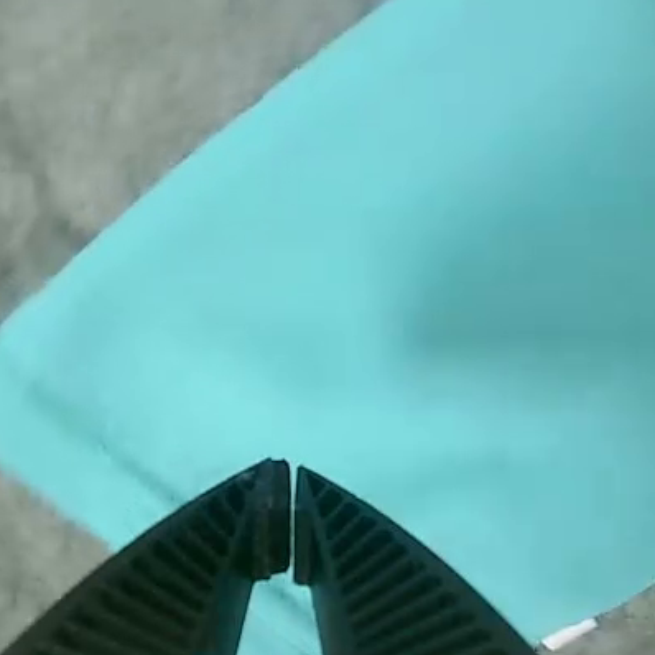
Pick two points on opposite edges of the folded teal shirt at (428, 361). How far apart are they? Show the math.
Real size ≈ 16.2 cm
Endpoints: (235, 120), (621, 602)
Size in pixels = √((621 - 235)² + (602 - 120)²) = 618 px
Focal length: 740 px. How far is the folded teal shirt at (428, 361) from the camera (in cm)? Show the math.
Depth = focal length · real size / size in pixels = 740 · 16.2 / 618 = 19.4 cm
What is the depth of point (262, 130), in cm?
16.7
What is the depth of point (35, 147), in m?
0.168
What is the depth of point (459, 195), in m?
0.172
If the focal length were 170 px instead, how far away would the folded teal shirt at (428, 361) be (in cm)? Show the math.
Depth = focal length · real size / size in pixels = 170 · 16.2 / 618 = 4.5 cm
